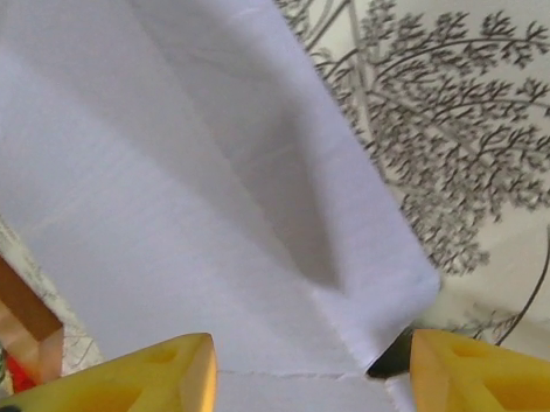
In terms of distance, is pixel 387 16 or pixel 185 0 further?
pixel 185 0

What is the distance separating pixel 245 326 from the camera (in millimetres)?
151

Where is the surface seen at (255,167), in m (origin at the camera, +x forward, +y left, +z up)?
(0.112, 0.005, 0.009)

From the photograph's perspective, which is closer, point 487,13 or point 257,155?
point 487,13

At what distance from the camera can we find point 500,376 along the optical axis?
2.76 inches

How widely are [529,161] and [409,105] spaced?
2.3cm

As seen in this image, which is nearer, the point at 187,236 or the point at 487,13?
the point at 487,13

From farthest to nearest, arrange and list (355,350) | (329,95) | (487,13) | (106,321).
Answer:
(106,321) > (355,350) > (329,95) > (487,13)

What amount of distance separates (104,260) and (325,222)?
137mm

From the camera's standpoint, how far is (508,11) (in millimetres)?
66

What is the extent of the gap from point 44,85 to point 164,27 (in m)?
0.08

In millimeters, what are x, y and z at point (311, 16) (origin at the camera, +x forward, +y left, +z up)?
(87, -7, 37)

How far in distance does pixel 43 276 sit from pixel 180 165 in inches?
8.02

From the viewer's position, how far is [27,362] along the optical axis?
0.37 m

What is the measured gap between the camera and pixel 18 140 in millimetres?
206

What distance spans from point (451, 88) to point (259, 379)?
12.3 cm

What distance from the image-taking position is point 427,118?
0.273 ft

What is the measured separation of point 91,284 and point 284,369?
13.1 cm

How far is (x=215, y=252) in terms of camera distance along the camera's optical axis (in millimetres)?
142

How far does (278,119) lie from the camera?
0.10 meters

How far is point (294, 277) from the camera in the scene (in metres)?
0.12

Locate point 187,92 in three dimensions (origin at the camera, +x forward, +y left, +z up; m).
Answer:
(0.116, 0.022, 0.029)

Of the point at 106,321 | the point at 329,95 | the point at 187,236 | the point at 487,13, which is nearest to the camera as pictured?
the point at 487,13
